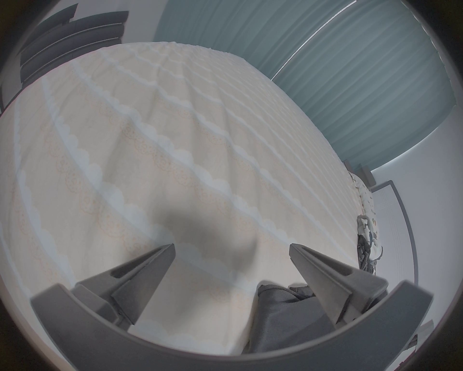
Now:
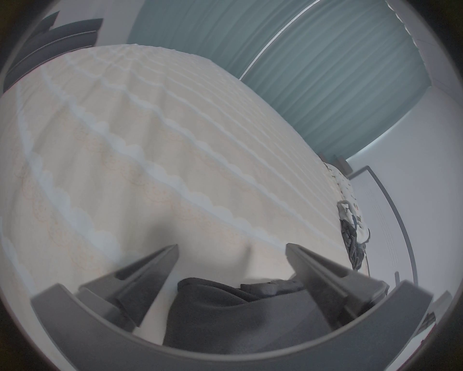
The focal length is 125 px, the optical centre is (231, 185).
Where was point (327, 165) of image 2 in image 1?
[352, 175]
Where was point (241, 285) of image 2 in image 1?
[288, 286]
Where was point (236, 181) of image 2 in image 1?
[288, 206]
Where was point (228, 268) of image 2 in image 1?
[282, 274]
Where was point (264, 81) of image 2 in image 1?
[297, 82]
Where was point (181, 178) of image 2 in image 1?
[255, 207]
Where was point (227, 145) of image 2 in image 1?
[280, 169]
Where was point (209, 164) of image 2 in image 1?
[271, 191]
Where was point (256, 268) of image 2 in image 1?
[296, 275]
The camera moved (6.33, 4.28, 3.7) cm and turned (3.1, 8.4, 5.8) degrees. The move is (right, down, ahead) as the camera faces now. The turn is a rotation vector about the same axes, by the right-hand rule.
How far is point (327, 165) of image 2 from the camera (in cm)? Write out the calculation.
Match in image 1: (352, 175)
Lens distortion: too large to triangulate
Depth ≈ 114.6 cm
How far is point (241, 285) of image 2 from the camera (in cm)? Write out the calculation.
Match in image 1: (288, 286)
Lens distortion: too large to triangulate
Depth ≈ 10.2 cm
